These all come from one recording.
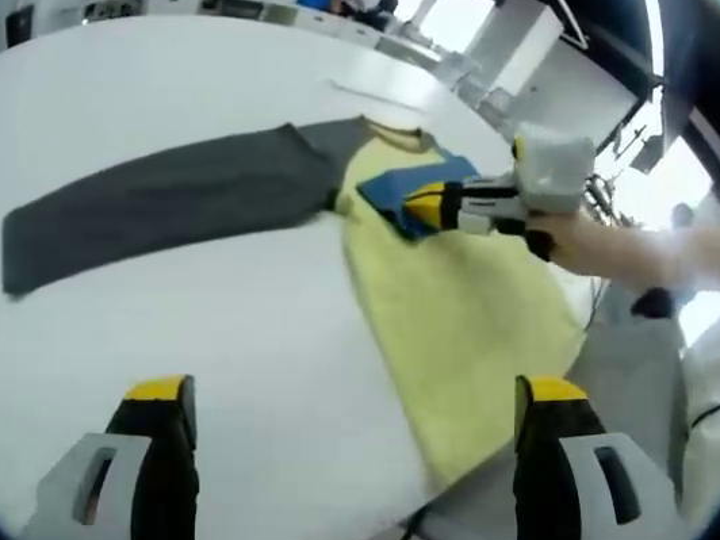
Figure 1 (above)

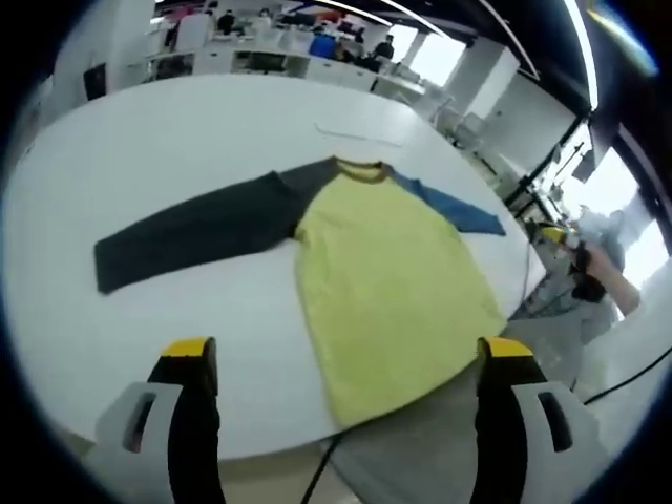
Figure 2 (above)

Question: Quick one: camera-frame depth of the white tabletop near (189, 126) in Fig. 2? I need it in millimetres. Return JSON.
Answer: {"result_mm": 373}

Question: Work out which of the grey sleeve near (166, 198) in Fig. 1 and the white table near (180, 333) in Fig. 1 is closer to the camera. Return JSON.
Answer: {"result": "white table"}

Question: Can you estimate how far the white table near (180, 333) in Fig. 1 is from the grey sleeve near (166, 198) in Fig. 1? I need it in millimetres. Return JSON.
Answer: {"result_mm": 112}

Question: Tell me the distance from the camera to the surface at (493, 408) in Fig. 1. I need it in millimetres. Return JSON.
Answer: {"result_mm": 206}

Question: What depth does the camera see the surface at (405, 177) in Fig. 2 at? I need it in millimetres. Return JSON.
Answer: {"result_mm": 511}

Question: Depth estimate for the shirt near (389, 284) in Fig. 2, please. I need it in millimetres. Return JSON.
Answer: {"result_mm": 304}

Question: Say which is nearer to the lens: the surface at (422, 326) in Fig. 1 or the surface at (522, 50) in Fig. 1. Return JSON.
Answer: {"result": "surface at (422, 326) in Fig. 1"}

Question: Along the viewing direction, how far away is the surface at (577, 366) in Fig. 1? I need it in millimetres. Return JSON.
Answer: {"result_mm": 301}

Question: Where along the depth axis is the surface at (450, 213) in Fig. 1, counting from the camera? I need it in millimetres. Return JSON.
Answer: {"result_mm": 264}

